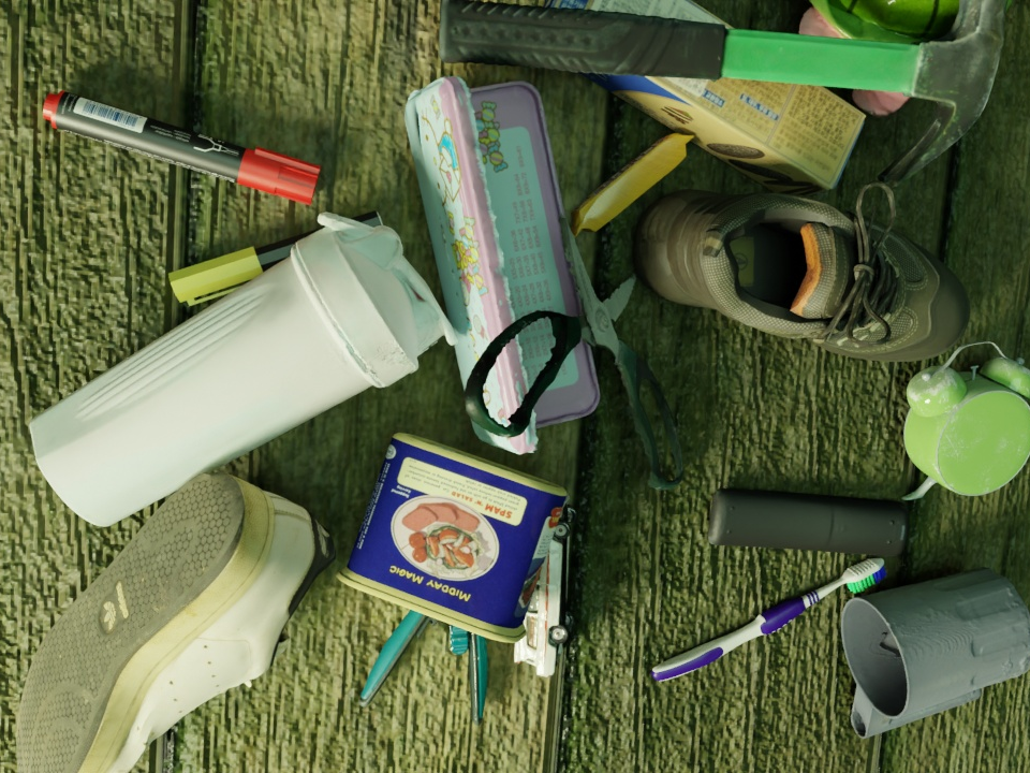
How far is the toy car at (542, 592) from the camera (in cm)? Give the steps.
Edges: (570, 508), (523, 663)
True span across the view ≈ 10.5 cm
Apparent span = √((570 − 523)² + (663 − 508)²) = 162 px
Focal length ≈ 980 px
Depth = focal length × true span ÷ apparent span = 980 × 10.5 ÷ 162 = 63.5 cm
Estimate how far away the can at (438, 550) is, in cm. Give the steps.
Edges: (371, 496), (546, 560)
True span across the view ≈ 11.1 cm
Apparent span = √((546 − 371)² + (560 − 496)²) = 186 px
Depth = focal length × true span ÷ apparent span = 980 × 11.1 ÷ 186 = 58.5 cm
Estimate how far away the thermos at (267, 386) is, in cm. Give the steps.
Edges: (63, 502), (408, 259)
True span across the view ≈ 23.4 cm
Apparent span = √((408 − 63)² + (502 − 259)²) = 422 px
Depth = focal length × true span ÷ apparent span = 980 × 23.4 ÷ 422 = 54.3 cm
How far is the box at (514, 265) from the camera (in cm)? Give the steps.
Edges: (457, 77), (533, 451)
True span across the view ≈ 22.3 cm
Apparent span = √((533 − 457)² + (451 − 77)²) = 382 px
Depth = focal length × true span ÷ apparent span = 980 × 22.3 ÷ 382 = 57.2 cm
